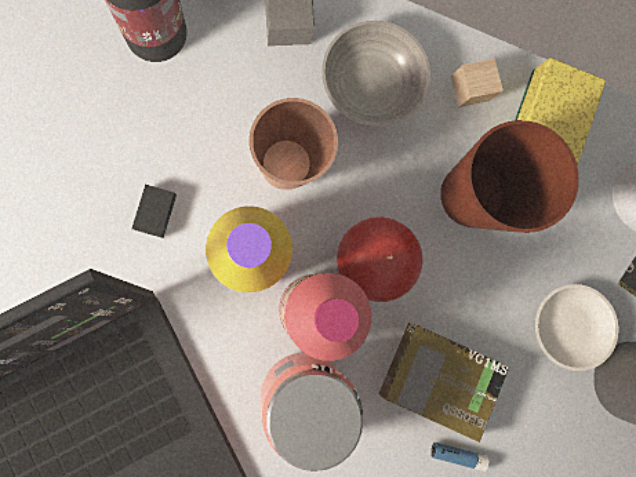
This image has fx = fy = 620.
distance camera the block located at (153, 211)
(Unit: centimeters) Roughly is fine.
55
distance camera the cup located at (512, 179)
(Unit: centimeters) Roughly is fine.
59
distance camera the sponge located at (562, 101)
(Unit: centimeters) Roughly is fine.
59
